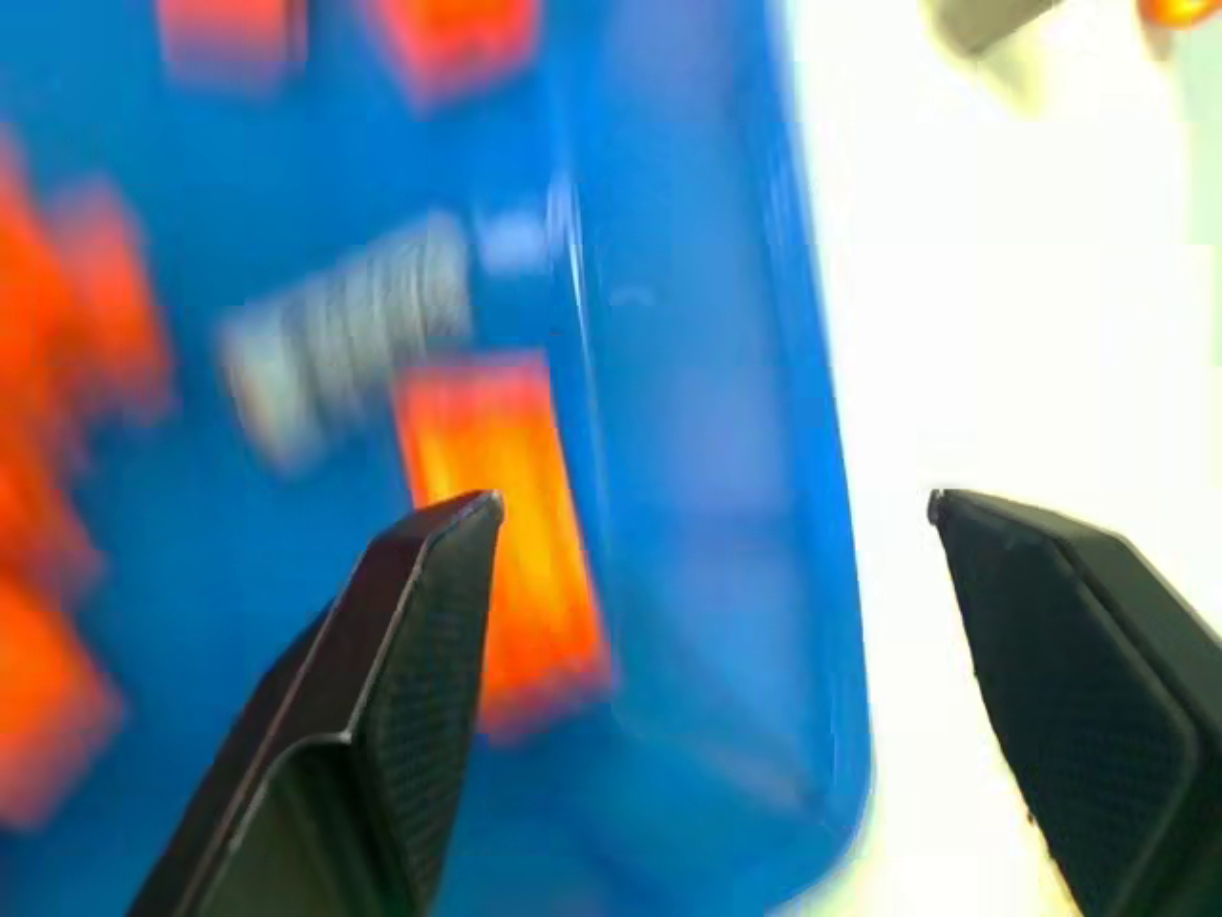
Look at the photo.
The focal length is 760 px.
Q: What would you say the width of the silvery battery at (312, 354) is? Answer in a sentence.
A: A gripper closing on the silvery battery at (312, 354) needs an opening of about 25 mm.
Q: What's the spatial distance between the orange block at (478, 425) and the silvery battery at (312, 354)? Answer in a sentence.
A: In the real scene, the orange block at (478, 425) and the silvery battery at (312, 354) are separated by 34 mm, point to point.
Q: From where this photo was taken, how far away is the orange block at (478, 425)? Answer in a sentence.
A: From the look of it, the orange block at (478, 425) is 153 mm from the camera.
